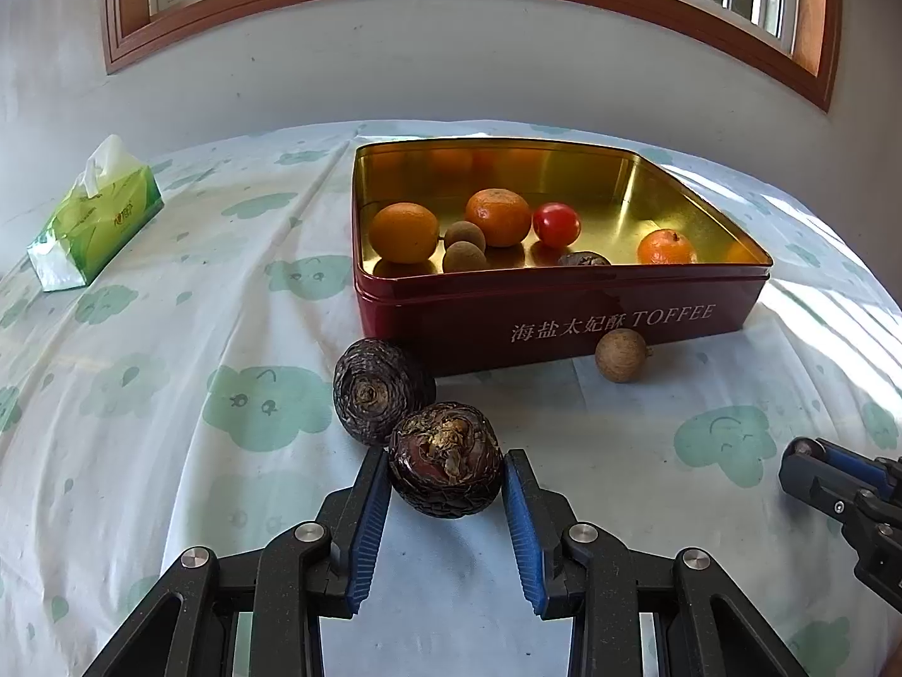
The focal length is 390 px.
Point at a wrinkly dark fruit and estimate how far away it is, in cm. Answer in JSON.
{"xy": [444, 449], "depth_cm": 10.8}
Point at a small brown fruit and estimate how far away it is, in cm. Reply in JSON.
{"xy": [619, 355], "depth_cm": 15.5}
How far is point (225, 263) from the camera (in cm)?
22.7
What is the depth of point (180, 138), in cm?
55.2
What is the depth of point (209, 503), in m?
0.120
